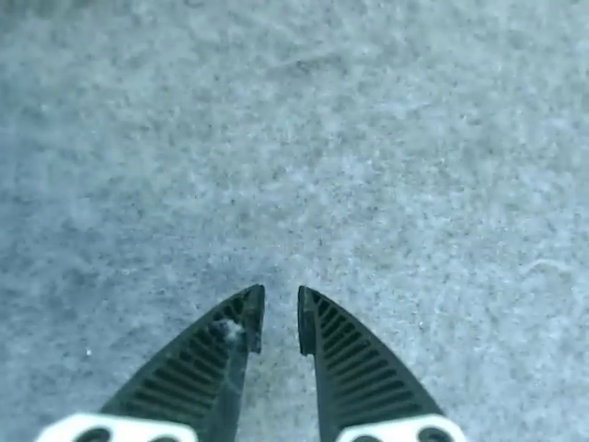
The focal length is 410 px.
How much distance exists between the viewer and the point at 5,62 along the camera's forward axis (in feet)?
0.49

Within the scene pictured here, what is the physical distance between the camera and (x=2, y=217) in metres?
0.14
